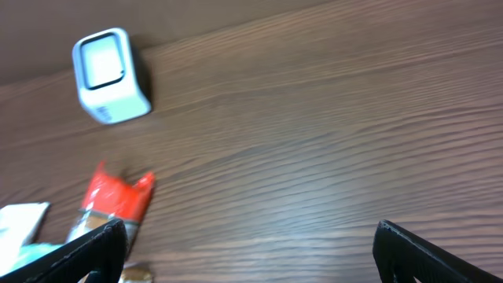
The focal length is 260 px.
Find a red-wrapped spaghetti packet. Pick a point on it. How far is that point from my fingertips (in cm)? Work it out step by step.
Where the fingertips would meet: pixel (248, 233), depth ≈ 9.5 cm
Red-wrapped spaghetti packet: pixel (115, 200), depth ≈ 31.5 cm
Ahead = object depth - fingertip depth = 31.5 - 9.5 = 22.0 cm
Right of the fingertips ≈ -16.6 cm
Down from the fingertips ≈ 4.0 cm
Total distance = √(ahead² + right² + down²) = √(22.0² + (-16.6)² + 4.0²) = 27.8 cm
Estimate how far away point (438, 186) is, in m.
0.29
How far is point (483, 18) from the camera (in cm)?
37.5
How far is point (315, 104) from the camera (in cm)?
36.8
